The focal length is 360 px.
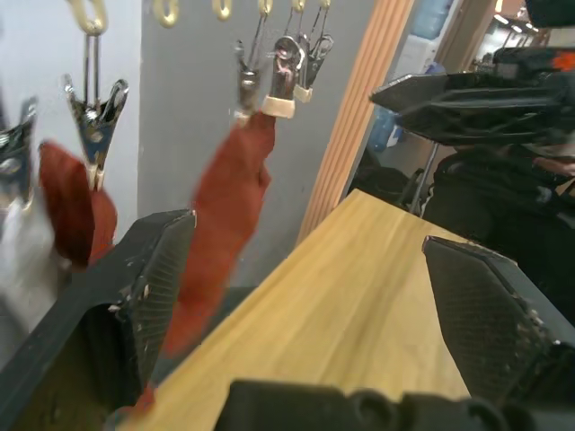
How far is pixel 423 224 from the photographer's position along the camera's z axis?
2.023ft

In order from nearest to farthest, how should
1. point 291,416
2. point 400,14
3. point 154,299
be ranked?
point 291,416, point 154,299, point 400,14

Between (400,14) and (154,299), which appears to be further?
(400,14)

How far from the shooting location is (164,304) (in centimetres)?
7.9

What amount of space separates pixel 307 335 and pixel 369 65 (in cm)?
39.6

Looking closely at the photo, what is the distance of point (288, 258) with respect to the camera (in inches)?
18.59

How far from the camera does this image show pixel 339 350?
14.25 inches

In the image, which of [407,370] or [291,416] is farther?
[407,370]

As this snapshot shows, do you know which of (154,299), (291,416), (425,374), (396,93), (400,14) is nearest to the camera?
(291,416)

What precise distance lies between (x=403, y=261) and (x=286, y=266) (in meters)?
0.184

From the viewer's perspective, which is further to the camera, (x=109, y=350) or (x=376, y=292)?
(x=376, y=292)

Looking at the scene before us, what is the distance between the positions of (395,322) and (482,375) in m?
0.358

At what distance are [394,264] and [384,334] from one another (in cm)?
14.4

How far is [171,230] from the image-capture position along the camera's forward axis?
82mm

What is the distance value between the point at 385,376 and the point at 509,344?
0.310m

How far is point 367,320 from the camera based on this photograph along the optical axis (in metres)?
0.407

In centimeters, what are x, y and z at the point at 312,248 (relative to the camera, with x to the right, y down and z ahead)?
(3.6, 4.5, 50.3)

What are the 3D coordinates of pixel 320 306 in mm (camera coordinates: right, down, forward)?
(39, 104, 412)

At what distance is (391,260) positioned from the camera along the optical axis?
518mm

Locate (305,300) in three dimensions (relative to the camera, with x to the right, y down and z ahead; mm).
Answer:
(22, 98, 416)

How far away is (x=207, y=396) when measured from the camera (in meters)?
0.292

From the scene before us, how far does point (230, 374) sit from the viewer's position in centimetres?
31.4
